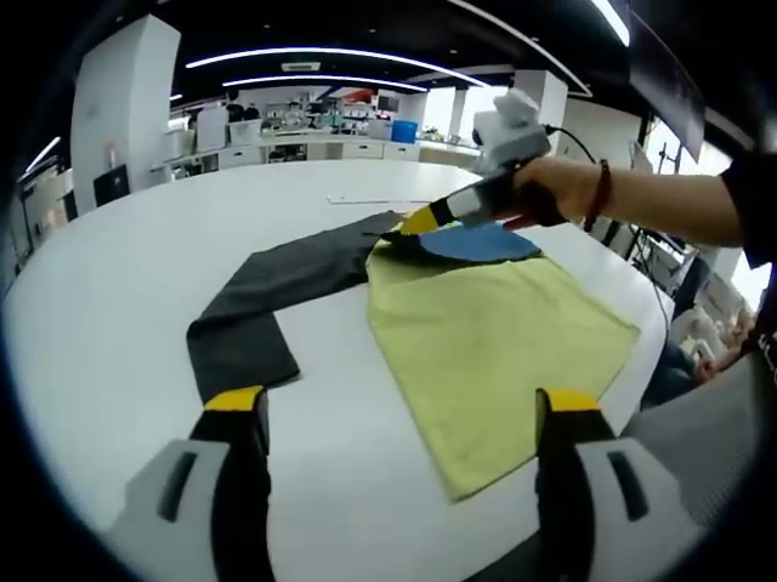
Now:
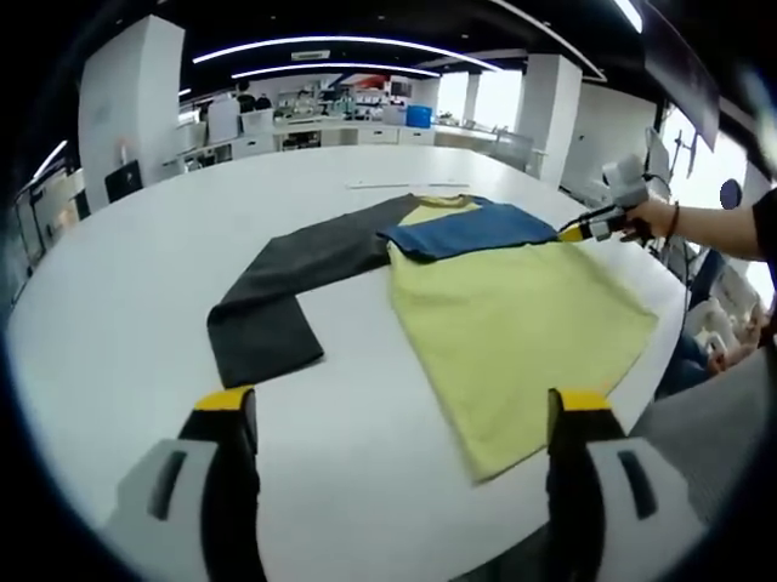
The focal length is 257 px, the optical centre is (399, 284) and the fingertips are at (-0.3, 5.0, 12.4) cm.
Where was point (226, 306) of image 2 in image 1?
[206, 321]
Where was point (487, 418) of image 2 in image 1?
[462, 437]
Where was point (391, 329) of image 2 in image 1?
[367, 348]
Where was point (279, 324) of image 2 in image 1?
[257, 341]
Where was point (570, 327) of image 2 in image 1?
[547, 344]
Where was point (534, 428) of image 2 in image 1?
[509, 447]
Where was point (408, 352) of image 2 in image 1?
[384, 371]
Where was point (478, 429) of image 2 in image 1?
[454, 448]
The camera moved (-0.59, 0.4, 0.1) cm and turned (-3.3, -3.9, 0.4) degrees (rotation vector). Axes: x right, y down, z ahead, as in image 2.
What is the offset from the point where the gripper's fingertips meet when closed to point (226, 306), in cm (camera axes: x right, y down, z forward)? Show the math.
In image 1: (206, 321)
Lens distortion: too large to triangulate
Depth ~ 20.8 cm
Right of the camera ~ -16.9 cm
Down from the camera ~ 2.1 cm
Offset = (right, down, depth) - fingertips = (-16.9, 2.1, 20.8) - (-0.3, 5.0, 12.4) = (-16.6, -2.9, 8.4) cm
Between the fingers? no
